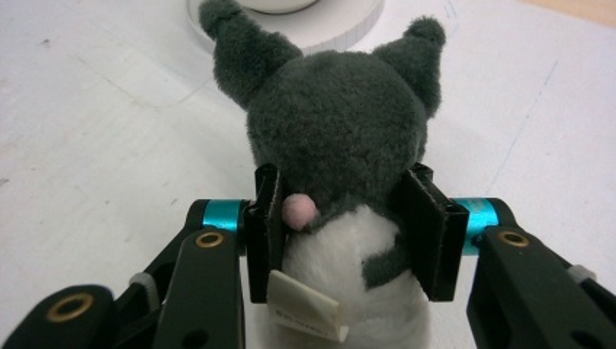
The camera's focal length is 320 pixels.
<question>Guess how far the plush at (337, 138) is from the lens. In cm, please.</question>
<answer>Roughly 7.4 centimeters</answer>
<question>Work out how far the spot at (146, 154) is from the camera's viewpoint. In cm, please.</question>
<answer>Roughly 20.9 centimeters</answer>
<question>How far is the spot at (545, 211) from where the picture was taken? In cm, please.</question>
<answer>Roughly 16.8 centimeters</answer>
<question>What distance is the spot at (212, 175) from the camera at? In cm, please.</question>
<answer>Roughly 19.6 centimeters</answer>
